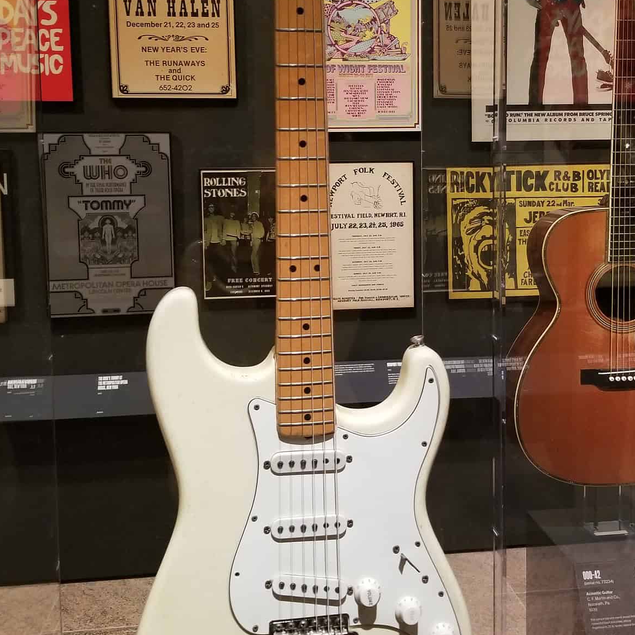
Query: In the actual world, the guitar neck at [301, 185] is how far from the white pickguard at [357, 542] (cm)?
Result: around 33.5cm
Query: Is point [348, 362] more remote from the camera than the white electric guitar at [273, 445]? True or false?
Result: true
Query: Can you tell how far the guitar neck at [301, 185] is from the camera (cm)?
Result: around 79.1cm
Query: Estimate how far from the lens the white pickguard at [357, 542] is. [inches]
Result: around 30.4in
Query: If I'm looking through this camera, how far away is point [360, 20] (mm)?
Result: around 969mm
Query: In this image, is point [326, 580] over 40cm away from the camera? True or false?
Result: true
